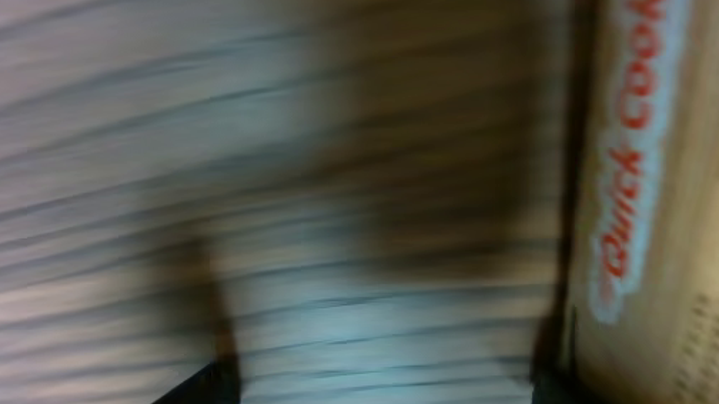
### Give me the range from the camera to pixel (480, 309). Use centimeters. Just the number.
9.2

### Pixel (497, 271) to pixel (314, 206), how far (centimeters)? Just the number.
3.8

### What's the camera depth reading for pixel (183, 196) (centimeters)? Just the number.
8.4

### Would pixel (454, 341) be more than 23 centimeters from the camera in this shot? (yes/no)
no

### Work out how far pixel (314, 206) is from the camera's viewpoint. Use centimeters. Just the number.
8.4

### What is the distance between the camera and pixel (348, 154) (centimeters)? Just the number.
8.0

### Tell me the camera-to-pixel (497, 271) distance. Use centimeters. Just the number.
8.9

